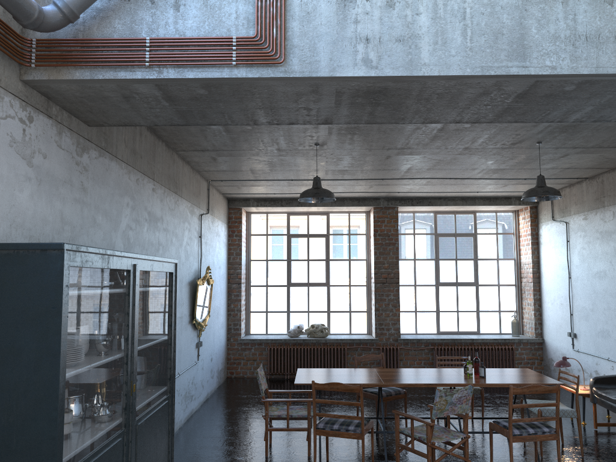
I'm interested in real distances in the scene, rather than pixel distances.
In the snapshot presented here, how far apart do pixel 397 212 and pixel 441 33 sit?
8.40 m

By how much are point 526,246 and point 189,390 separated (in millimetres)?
7974

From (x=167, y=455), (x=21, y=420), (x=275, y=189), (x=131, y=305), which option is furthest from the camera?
(x=275, y=189)

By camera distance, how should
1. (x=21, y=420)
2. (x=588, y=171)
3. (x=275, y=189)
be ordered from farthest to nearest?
1. (x=275, y=189)
2. (x=588, y=171)
3. (x=21, y=420)

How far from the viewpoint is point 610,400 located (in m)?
6.94

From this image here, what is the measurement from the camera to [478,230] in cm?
1252

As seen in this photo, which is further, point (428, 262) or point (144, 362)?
point (428, 262)

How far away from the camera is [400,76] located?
3.51 meters

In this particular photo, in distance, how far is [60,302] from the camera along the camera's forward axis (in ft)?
9.44

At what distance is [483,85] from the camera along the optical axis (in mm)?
3678

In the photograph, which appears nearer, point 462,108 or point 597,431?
point 462,108

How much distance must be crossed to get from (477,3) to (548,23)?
48 cm

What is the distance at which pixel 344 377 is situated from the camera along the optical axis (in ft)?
21.5

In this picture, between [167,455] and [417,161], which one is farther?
[417,161]

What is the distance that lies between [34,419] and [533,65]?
12.0 feet

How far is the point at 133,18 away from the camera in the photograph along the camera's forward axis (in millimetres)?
3575

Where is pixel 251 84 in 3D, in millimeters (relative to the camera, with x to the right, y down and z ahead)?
(-389, -1003, 3654)

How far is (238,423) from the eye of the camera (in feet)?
25.6

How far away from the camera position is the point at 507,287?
12.4m

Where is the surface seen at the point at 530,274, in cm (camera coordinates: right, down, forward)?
(490, 95, 1172)

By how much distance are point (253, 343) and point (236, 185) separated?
11.9 feet

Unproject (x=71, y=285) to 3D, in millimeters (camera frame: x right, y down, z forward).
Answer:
(-1358, 313, 3069)

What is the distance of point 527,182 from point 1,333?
30.4 ft
